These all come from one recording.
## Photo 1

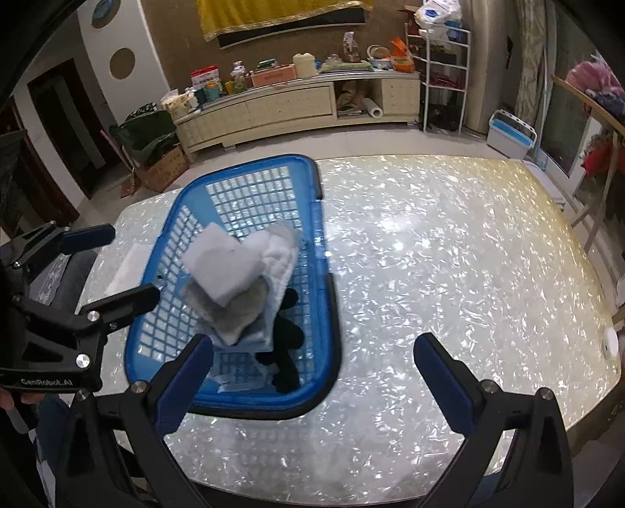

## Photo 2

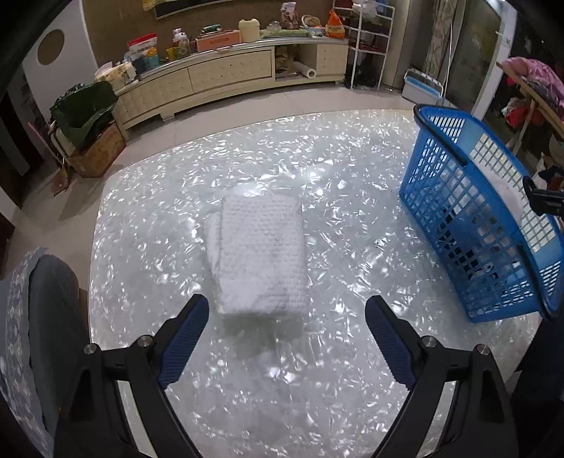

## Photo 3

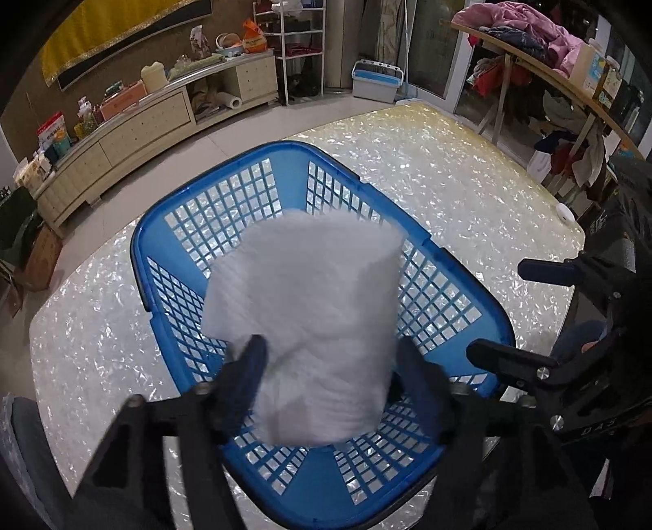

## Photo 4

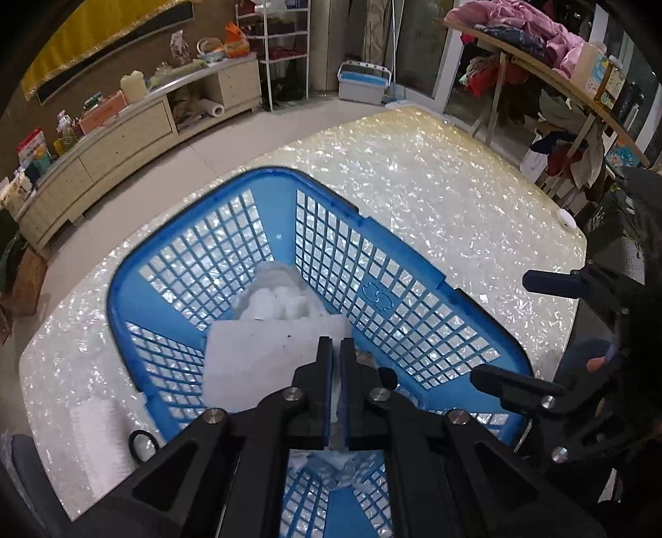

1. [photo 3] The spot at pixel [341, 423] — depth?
4.5 in
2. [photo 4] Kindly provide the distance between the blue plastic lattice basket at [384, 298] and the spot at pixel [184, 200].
13.8 in
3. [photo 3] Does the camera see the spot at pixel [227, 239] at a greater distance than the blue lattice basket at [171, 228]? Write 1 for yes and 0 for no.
1
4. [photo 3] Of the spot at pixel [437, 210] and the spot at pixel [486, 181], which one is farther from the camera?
the spot at pixel [486, 181]
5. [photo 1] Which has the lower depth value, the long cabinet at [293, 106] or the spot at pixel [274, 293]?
the spot at pixel [274, 293]
